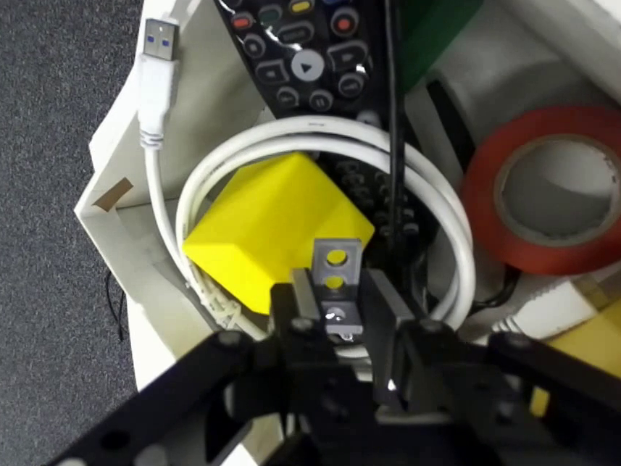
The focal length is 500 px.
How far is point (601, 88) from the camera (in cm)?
18.5
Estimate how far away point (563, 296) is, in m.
0.179
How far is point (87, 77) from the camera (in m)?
1.412
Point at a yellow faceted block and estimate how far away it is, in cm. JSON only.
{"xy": [282, 208], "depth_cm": 18.4}
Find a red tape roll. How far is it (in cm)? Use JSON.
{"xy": [595, 125], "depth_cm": 18.1}
